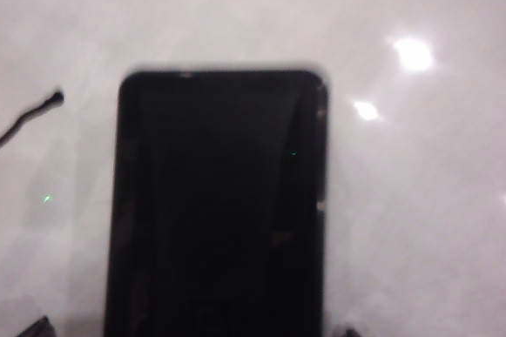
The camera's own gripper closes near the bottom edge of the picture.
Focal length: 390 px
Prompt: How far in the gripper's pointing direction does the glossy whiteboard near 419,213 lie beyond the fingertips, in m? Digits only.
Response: 0.025

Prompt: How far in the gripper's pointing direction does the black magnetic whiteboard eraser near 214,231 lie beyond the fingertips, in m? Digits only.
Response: 0.021

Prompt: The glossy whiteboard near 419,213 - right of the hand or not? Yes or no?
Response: Yes

